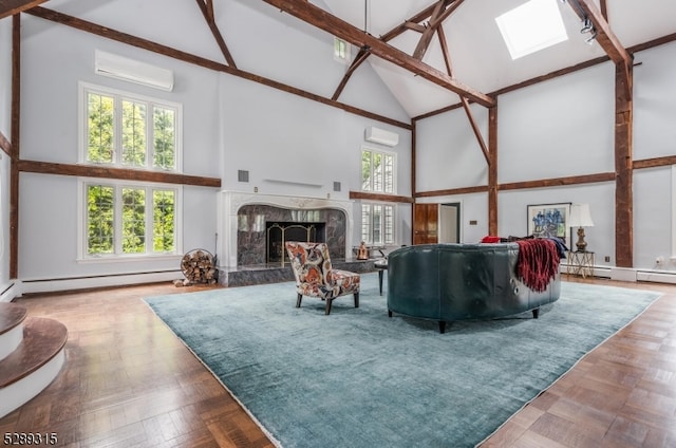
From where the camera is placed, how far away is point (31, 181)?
509 cm

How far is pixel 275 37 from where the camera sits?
7480 mm

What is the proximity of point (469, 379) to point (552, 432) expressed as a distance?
600 millimetres

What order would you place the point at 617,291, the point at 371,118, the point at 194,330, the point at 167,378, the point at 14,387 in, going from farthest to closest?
the point at 371,118, the point at 617,291, the point at 194,330, the point at 167,378, the point at 14,387

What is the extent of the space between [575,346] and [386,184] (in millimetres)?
7673

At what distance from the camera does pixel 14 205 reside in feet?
15.8

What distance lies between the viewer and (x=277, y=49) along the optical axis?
7.50 m

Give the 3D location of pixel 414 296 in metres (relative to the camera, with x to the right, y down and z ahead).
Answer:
(0.77, 0.73, 3.36)

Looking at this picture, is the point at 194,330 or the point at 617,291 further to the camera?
the point at 617,291

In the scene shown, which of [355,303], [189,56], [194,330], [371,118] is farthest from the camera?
[371,118]

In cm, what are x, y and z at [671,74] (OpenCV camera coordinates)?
(621, -278, 623)

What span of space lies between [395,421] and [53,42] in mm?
7051

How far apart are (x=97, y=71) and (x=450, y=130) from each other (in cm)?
838

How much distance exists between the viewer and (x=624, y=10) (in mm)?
6102

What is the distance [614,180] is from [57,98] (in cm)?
1019

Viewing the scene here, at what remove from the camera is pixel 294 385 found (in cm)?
214

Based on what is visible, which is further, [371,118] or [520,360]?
[371,118]

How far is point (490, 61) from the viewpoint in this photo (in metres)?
8.07

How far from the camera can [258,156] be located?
22.9ft

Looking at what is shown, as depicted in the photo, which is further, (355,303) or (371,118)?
(371,118)

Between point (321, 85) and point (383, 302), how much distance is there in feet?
19.6

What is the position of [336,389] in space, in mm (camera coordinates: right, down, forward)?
(-10, 1030, 2086)

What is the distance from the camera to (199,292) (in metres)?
5.26
